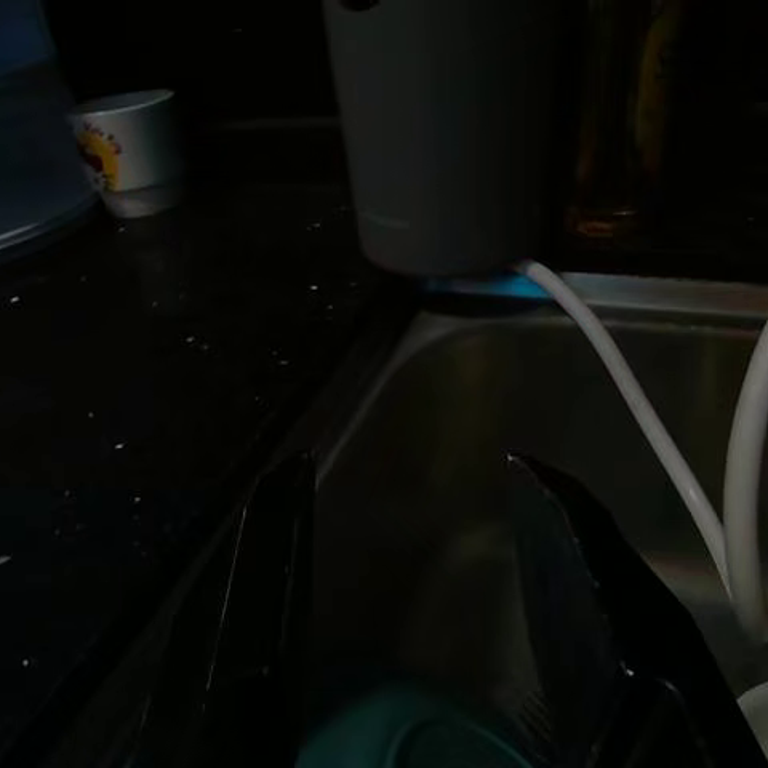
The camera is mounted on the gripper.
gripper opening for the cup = 76mm.
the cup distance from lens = 488mm.
